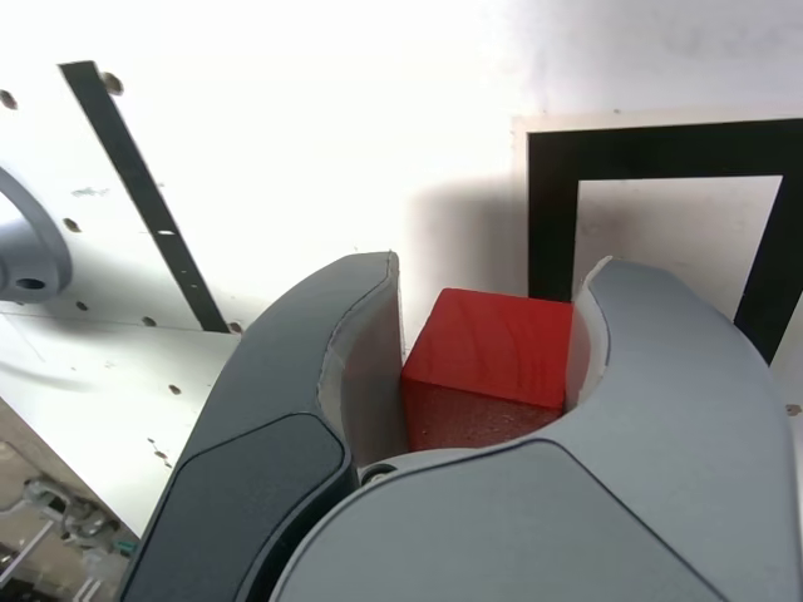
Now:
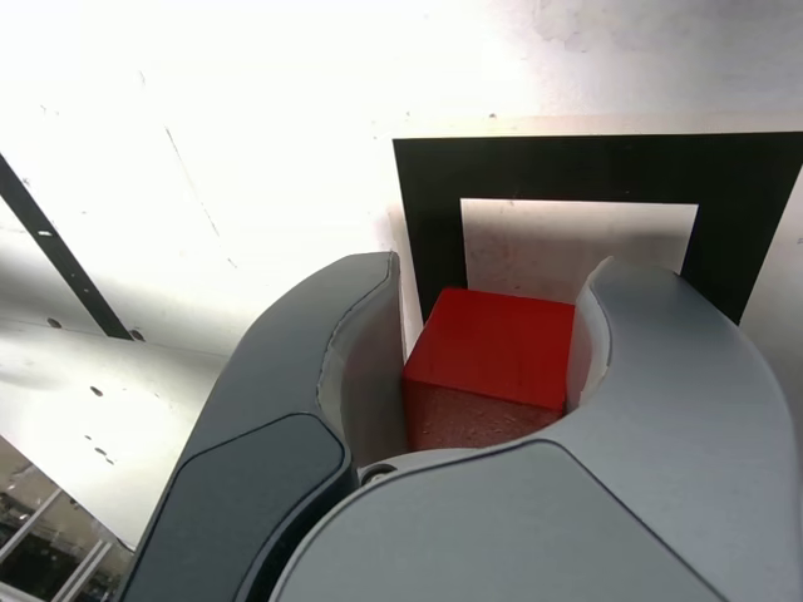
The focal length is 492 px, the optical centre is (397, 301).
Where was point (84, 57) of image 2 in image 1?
[254, 72]
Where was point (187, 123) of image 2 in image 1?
[339, 125]
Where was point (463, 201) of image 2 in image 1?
[581, 182]
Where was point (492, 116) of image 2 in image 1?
[616, 110]
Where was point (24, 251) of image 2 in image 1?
[138, 251]
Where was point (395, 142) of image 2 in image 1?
[530, 135]
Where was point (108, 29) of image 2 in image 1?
[284, 48]
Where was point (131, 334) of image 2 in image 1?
[229, 327]
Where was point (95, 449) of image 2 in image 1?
[156, 453]
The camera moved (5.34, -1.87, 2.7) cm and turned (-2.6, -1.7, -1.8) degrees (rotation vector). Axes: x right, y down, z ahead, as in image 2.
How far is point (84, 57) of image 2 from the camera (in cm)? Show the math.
In image 1: (254, 72)
Lens distortion: small
Corrected for the turn = (254, 72) rotated by (2.6, 1.7, 1.8) degrees = (274, 42)
Parallax in x = 274 - 84 = 190 px
Pixels from centre = 274 - 397 = -123 px
Depth = (focal length · move right - pixels from centre · move ahead) / parallax = (492 · 5.34 - (-123) · 2.7) / 190 = (2627.28 - (-332.1)) / 190 = 2959.38 / 190 = 15.6 cm
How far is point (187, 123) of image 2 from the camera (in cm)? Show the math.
In image 1: (339, 125)
Lens distortion: small
Corrected for the turn = (339, 125) rotated by (2.6, 1.7, 1.8) degrees = (359, 98)
Parallax in x = 359 - 187 = 172 px
Pixels from centre = 359 - 397 = -38 px
Depth = (focal length · move right - pixels from centre · move ahead) / parallax = (492 · 5.34 - (-38) · 2.7) / 172 = (2627.28 - (-102.6)) / 172 = 2729.88 / 172 = 15.9 cm
